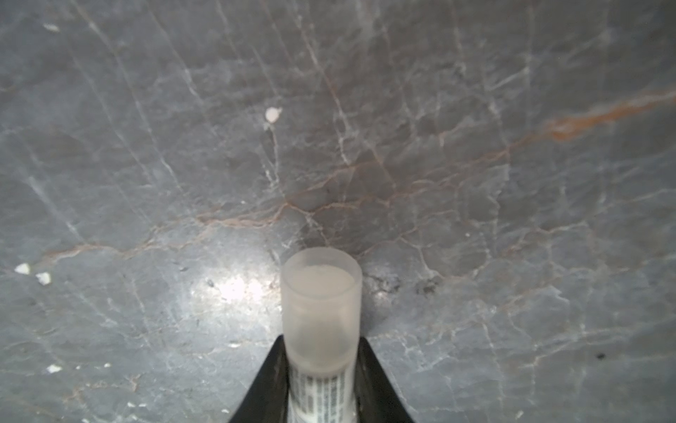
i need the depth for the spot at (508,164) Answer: approximately 7.3 cm
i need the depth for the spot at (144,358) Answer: approximately 10.8 cm
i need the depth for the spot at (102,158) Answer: approximately 7.4 cm
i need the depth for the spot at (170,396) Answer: approximately 11.8 cm
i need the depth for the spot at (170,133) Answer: approximately 7.1 cm
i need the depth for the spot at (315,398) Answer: approximately 7.2 cm
